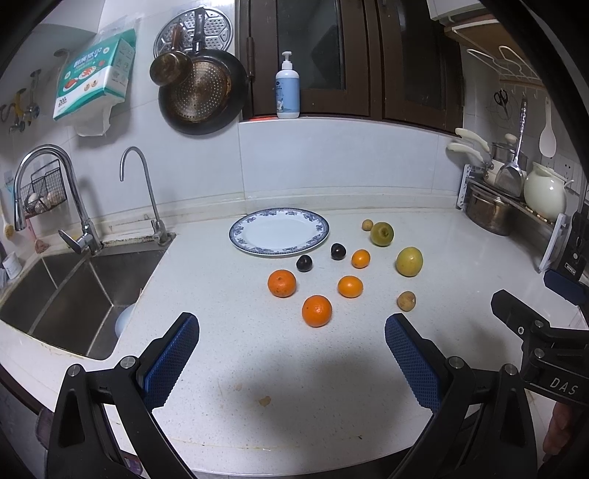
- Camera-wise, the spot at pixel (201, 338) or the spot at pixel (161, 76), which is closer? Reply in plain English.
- Of the spot at pixel (201, 338) and the spot at pixel (161, 76), the camera is closer to the spot at pixel (201, 338).
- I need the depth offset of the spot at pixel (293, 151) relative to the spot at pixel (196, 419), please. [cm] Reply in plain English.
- Relative to the spot at pixel (196, 419), the spot at pixel (293, 151) is further back by 35.7 centimetres.
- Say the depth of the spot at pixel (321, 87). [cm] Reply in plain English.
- Judging by eye, the spot at pixel (321, 87) is 50.1 centimetres from the camera.
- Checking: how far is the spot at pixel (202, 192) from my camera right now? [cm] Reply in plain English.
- Seen from the camera, the spot at pixel (202, 192) lies at a depth of 55.6 centimetres.
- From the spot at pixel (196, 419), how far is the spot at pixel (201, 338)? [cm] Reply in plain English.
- The estimated distance from the spot at pixel (201, 338) to the spot at pixel (196, 419) is 11.3 centimetres.
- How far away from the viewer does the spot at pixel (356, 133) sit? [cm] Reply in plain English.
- The camera depth at the spot at pixel (356, 133) is 51.1 centimetres.
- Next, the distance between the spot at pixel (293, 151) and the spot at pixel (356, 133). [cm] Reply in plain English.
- The estimated distance from the spot at pixel (356, 133) to the spot at pixel (293, 151) is 17.4 centimetres.
